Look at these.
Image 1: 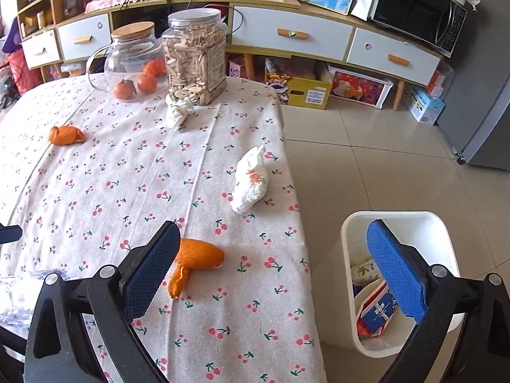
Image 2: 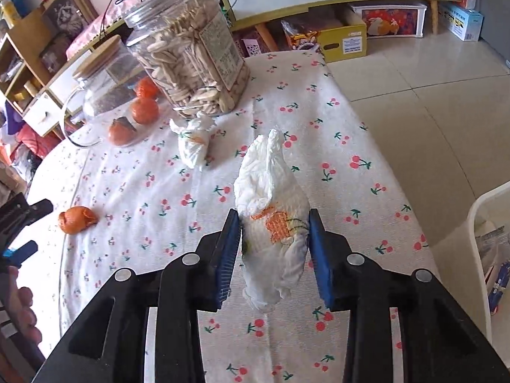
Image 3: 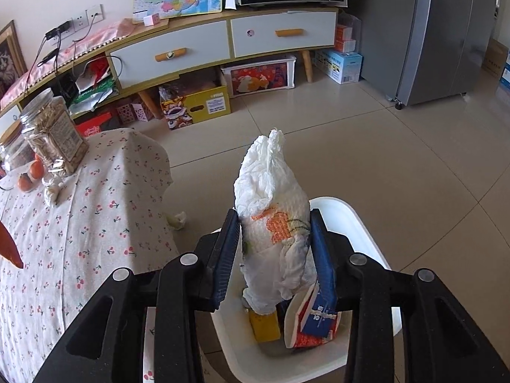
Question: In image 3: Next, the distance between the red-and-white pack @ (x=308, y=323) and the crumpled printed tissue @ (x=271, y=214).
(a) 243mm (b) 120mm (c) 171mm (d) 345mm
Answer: (d) 345mm

